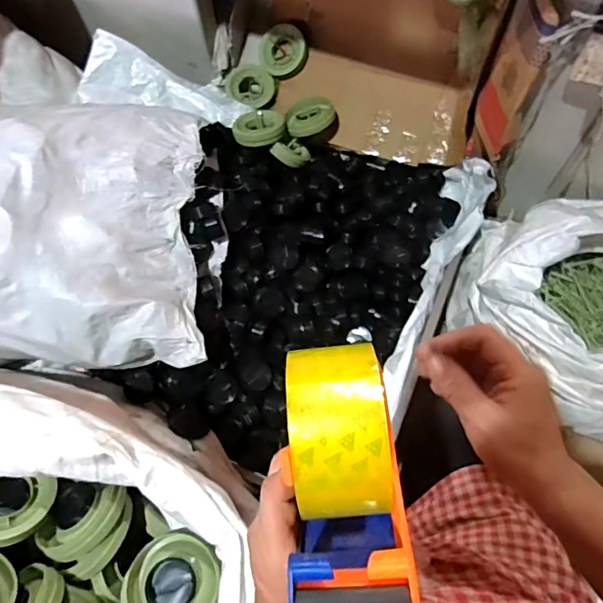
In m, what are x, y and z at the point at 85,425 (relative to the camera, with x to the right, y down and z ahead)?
(-0.300, 0.172, 0.688)

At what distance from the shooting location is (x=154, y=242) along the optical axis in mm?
977

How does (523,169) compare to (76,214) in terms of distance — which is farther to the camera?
(523,169)

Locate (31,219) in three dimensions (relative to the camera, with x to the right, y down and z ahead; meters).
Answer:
(-0.480, -0.147, 0.876)

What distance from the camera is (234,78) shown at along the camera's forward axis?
4.346ft

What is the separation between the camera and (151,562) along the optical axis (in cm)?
71.8

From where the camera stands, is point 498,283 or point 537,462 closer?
point 537,462

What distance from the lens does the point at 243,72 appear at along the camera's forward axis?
1.318m

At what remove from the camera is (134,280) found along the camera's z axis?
0.952 m

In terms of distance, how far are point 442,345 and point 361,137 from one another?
3.470 feet

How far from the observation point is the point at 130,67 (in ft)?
4.087

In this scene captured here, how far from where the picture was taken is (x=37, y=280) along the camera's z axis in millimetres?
887

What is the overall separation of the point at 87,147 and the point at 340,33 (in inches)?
29.45

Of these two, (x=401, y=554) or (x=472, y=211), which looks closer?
(x=401, y=554)

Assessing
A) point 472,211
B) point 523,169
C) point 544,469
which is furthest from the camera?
point 523,169

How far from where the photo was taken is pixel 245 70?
1.314m

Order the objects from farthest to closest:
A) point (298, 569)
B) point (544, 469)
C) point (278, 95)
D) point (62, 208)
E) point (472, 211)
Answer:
point (278, 95) > point (472, 211) > point (62, 208) > point (544, 469) > point (298, 569)

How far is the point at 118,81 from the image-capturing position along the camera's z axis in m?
1.263

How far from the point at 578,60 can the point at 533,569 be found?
2.793 feet

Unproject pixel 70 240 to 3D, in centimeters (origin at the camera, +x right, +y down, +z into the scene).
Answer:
(-42.4, -11.3, 90.7)

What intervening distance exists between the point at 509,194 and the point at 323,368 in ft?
5.015

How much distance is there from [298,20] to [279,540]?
52.78 inches

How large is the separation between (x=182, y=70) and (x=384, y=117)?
0.582 m
